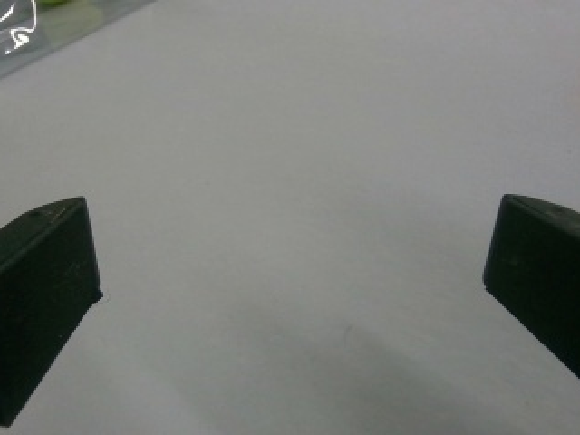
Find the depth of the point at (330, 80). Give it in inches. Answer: ~10.0 inches
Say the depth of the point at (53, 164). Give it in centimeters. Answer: ~22.4 centimeters
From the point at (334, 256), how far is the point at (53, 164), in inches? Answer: ~6.9 inches
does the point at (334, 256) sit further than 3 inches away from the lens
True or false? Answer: true
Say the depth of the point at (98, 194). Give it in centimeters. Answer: ~20.3 centimeters
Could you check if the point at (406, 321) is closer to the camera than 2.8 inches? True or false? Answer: false
